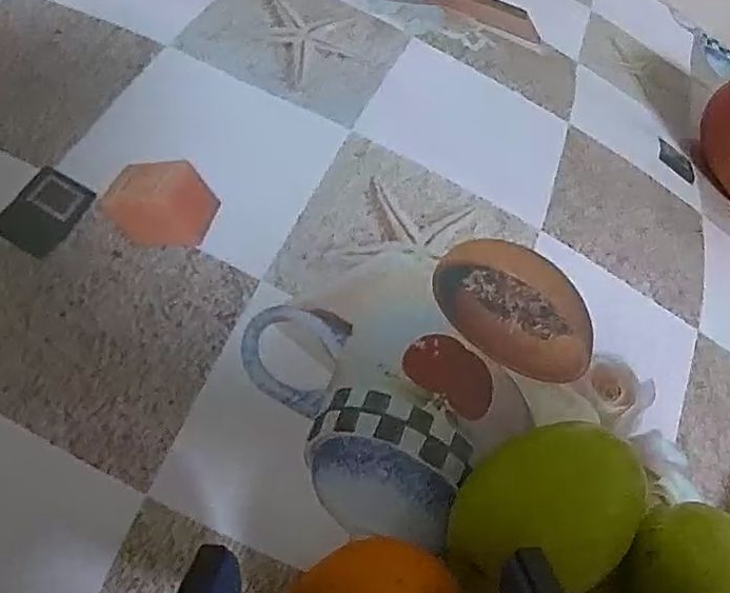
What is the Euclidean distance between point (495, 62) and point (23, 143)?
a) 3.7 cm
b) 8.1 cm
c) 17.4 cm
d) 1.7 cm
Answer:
c) 17.4 cm
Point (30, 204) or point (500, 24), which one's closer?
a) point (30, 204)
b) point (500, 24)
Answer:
a) point (30, 204)
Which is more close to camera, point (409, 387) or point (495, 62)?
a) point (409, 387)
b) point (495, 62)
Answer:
a) point (409, 387)
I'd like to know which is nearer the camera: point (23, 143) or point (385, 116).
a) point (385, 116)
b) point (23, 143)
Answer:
b) point (23, 143)
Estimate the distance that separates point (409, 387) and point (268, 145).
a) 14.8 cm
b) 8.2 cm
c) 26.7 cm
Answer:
b) 8.2 cm
